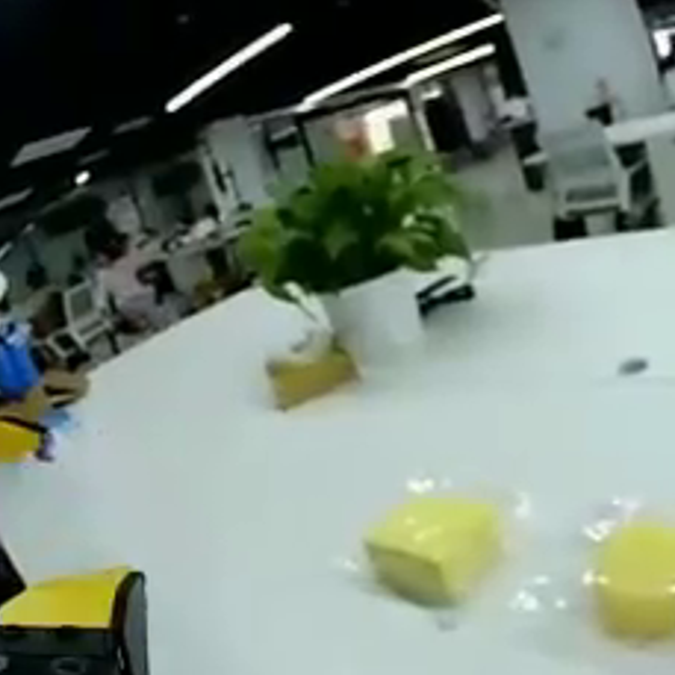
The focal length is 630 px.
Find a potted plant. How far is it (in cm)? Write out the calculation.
Position in the image: (364, 225)
Edges: (319, 302), (430, 160)
Size in pixels = sqrt((430 - 319)**2 + (302 - 160)**2) = 180 px
Real size ~ 28.8 cm
Depth = focal length * real size / size in pixels = 630 * 28.8 / 180 = 100.8 cm
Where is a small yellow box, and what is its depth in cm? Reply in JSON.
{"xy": [437, 543], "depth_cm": 42.7}
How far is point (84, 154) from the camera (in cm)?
528.6
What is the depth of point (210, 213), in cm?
572.7
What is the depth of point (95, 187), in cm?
536.6
